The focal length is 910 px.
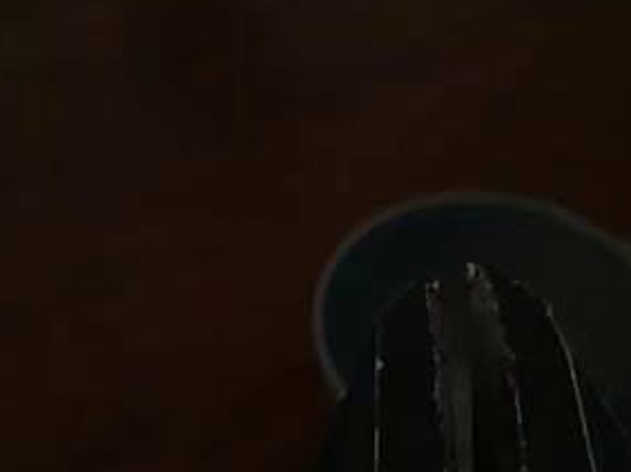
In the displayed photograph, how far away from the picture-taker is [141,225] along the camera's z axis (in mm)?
333

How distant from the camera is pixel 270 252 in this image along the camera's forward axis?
0.326m

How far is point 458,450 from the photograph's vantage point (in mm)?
76

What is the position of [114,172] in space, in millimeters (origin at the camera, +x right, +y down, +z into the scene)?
(-76, -25, 352)

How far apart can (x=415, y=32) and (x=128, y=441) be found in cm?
24.7

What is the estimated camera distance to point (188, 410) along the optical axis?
0.915 feet

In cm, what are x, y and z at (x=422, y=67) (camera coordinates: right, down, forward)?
(4.9, -7.7, 41.1)

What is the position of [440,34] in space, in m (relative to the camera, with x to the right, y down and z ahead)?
(0.060, -0.098, 0.431)

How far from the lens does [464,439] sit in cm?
7.9

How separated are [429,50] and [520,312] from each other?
0.349m

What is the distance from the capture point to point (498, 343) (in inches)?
3.31

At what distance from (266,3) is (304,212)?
146 millimetres

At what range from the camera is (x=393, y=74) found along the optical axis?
40.6 cm

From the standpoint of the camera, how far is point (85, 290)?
311mm

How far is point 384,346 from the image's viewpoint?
0.281 ft

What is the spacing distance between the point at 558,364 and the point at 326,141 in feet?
0.967
